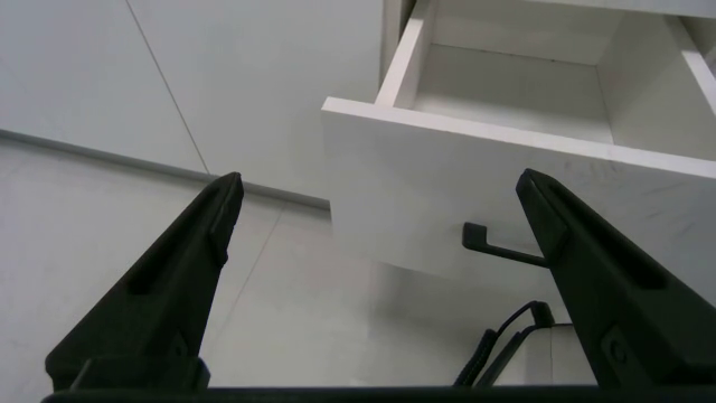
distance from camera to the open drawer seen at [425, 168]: 32 cm
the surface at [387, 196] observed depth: 36 cm
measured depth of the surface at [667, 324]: 7 cm
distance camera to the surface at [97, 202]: 90 cm
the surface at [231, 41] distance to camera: 54 cm
